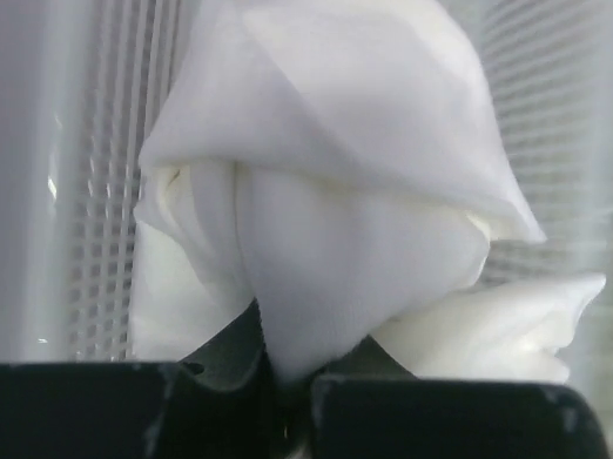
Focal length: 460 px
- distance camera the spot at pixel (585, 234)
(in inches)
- 9 inches
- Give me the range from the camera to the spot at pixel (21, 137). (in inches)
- 8 inches
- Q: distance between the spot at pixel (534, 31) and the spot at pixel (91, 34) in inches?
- 9 inches
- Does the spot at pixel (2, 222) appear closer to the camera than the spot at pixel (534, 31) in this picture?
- yes
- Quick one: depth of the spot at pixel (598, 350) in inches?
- 13 inches
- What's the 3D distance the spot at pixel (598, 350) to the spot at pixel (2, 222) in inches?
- 15 inches
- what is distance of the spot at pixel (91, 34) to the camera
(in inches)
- 8 inches
